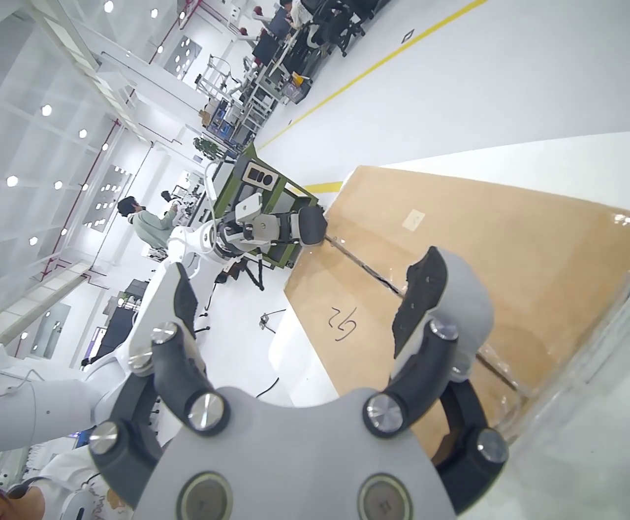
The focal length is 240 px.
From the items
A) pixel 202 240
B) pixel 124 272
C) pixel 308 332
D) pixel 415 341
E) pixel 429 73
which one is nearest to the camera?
pixel 415 341

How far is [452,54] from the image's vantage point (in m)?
1.493

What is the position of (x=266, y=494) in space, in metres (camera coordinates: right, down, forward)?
(-0.008, 0.050, 0.045)

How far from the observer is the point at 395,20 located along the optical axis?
95.35 inches

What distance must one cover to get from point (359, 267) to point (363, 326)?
0.070 m

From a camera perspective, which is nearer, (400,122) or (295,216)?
(295,216)

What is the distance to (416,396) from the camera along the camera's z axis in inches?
2.43

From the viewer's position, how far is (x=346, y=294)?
0.279 metres

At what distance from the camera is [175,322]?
8.3 cm

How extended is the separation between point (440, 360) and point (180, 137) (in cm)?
703.1

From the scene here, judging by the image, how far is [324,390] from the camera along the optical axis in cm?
45.7

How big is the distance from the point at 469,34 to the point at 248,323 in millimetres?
2854

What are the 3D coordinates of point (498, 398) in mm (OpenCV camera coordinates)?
(117, 90, 131)

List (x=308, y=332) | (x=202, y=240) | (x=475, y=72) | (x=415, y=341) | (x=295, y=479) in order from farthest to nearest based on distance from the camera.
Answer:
1. (x=475, y=72)
2. (x=202, y=240)
3. (x=308, y=332)
4. (x=415, y=341)
5. (x=295, y=479)

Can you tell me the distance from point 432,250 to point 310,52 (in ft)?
16.391

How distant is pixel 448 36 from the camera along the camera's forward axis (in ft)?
5.297

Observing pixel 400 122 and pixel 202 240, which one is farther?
pixel 400 122

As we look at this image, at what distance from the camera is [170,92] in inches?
186.79

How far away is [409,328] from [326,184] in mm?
2147

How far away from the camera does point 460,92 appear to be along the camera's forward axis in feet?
4.280

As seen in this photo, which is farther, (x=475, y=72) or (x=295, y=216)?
(x=475, y=72)

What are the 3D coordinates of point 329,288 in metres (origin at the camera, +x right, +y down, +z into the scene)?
(0.030, 0.051, 0.311)

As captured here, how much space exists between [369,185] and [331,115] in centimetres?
284.2
